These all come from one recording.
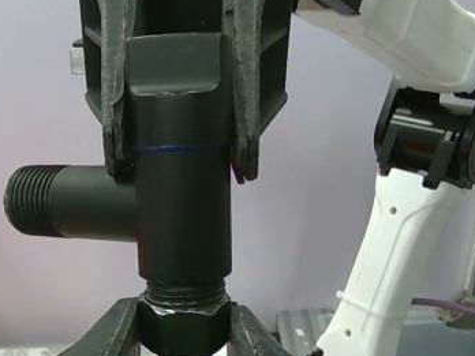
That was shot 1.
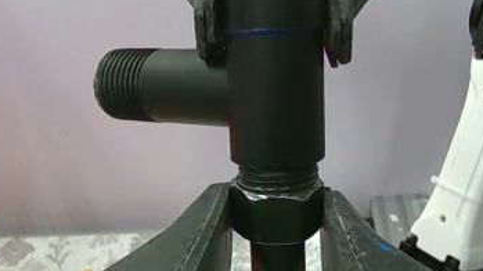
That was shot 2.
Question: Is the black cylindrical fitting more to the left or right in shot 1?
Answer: Left.

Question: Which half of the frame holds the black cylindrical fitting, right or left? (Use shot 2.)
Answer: Left.

